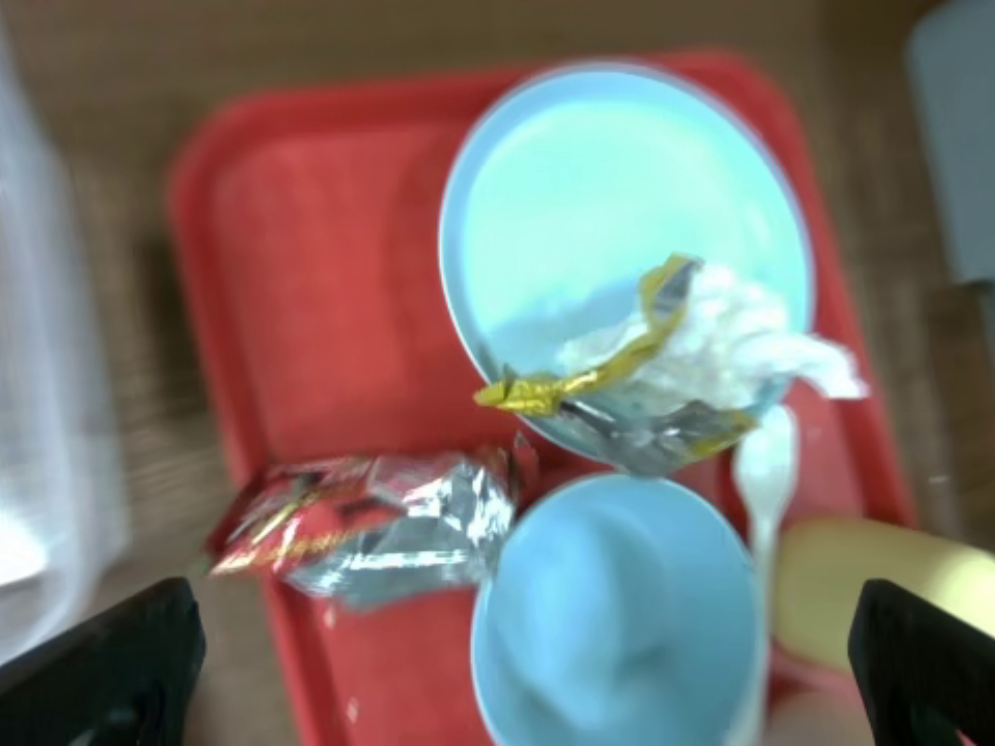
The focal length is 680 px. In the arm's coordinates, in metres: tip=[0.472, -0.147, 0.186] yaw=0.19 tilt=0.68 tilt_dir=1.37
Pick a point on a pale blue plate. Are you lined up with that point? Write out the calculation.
Pale blue plate: at (610, 177)
Going straight down, the gripper lands at: (410, 543)
Offset right in the picture ≈ 0.095 m
Offset up in the picture ≈ 0.164 m
Picture right, in the arm's axes = (cos(yaw), sin(yaw)) = (cos(0.19), sin(0.19)) = (0.982, 0.189)
Picture up, in the arm's axes = (-sin(yaw), cos(yaw)) = (-0.189, 0.982)
Move = offset right × picture right + offset up × picture up = 0.095 × (0.982, 0.189) + 0.164 × (-0.189, 0.982) = (0.062, 0.179) m
New position = tip + move = (0.472, -0.147) + (0.062, 0.179) = (0.534, 0.032) m
Length of the move = √(0.062² + 0.179²) = 0.189 m
Lined up (within 0.02 m)? 0.189 ≥ 0.02, so no
